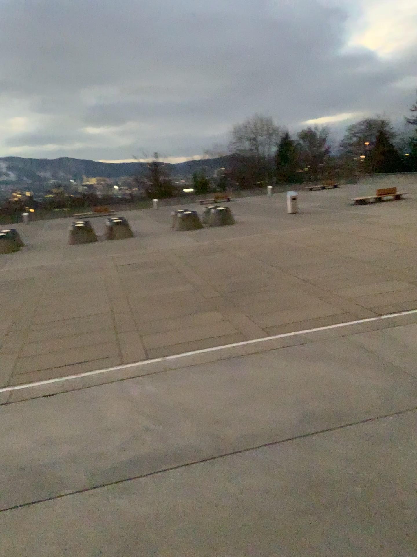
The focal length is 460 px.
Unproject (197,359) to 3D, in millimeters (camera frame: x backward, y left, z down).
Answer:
(-4266, 91, 799)

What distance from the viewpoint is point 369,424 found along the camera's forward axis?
286cm

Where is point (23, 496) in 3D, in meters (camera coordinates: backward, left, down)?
(-2.53, 1.00, 1.22)

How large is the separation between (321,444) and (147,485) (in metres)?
1.03

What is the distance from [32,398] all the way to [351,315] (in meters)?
3.22

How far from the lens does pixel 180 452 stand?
2.78m

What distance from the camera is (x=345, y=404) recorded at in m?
3.13

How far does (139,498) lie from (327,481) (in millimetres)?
987

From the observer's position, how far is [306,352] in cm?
413

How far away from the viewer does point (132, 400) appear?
11.6 feet

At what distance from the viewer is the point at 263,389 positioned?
3498 mm

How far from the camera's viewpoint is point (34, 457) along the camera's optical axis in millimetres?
2891

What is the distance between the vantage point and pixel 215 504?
7.59 ft

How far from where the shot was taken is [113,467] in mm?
2697

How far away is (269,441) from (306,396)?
2.08 ft

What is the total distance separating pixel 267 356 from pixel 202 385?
0.76 meters

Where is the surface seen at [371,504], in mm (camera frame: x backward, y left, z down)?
(-2203, -781, 1106)
